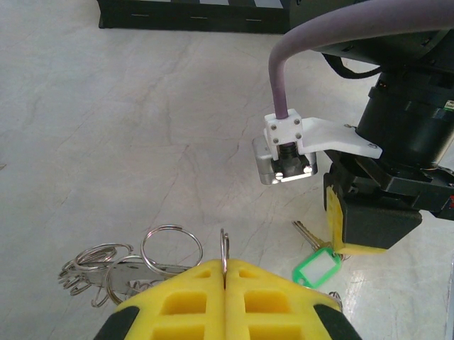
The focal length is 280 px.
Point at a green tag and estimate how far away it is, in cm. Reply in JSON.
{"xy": [323, 263], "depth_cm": 24.3}
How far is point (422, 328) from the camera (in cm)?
22.6
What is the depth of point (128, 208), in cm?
24.9
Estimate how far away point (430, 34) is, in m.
0.133
